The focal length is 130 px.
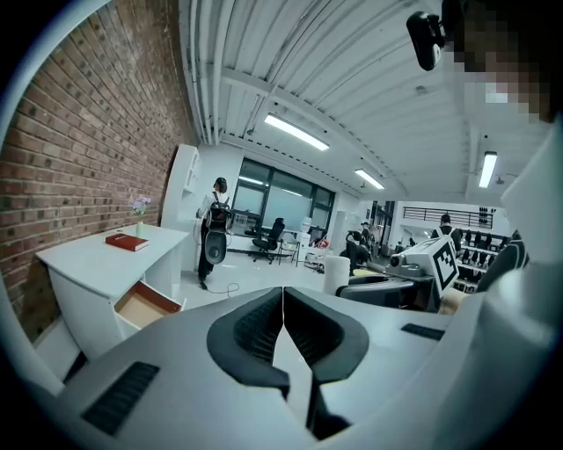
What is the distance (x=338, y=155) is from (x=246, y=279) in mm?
3536

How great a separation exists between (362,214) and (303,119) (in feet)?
13.19

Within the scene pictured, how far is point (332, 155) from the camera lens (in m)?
3.11

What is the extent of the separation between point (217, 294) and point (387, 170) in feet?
15.30

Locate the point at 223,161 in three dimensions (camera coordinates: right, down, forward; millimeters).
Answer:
(-1556, -1617, 3108)

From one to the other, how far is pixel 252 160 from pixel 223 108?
175.5 cm

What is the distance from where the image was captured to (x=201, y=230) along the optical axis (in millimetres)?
1965

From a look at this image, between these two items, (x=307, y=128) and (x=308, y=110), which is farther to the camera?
(x=307, y=128)

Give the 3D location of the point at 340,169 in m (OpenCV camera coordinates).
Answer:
(1.776, -1.661, 3.721)

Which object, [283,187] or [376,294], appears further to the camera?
[283,187]

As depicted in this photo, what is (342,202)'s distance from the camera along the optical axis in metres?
4.58

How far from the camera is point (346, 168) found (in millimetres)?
3562

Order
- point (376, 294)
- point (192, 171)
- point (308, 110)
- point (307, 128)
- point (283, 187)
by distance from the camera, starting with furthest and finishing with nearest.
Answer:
1. point (283, 187)
2. point (307, 128)
3. point (192, 171)
4. point (308, 110)
5. point (376, 294)

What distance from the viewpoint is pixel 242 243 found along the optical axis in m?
3.58

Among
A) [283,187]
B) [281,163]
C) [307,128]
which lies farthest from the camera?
[283,187]

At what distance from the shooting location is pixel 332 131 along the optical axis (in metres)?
2.00

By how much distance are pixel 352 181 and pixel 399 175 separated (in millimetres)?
1607

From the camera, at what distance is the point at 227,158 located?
314.4cm

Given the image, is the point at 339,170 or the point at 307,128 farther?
the point at 339,170

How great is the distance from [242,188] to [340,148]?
2.82m

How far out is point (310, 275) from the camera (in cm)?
305.0

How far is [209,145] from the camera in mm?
2904

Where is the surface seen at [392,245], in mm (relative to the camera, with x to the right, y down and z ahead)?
(4020, 824, 4023)
